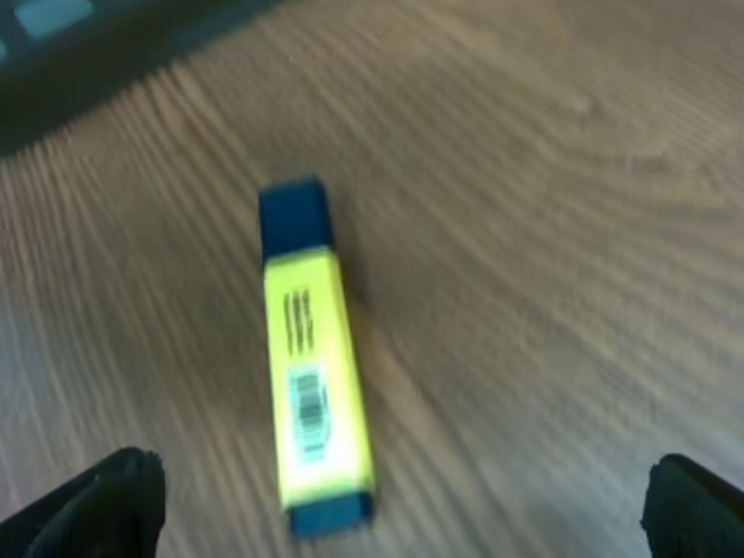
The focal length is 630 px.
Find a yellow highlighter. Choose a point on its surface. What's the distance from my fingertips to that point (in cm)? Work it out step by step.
Where the fingertips would meet: pixel (407, 485), depth ≈ 9.5 cm
Yellow highlighter: pixel (317, 391), depth ≈ 17.8 cm
Ahead = object depth − fingertip depth = 17.8 − 9.5 = 8.3 cm
Right of the fingertips ≈ -2.6 cm
Down from the fingertips ≈ 0.4 cm
Straight-line distance = √(ahead² + right² + down²) = √(8.3² + (-2.6)² + 0.4²) = 8.7 cm
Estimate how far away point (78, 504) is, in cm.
7.3
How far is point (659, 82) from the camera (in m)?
0.251
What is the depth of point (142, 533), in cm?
9.0
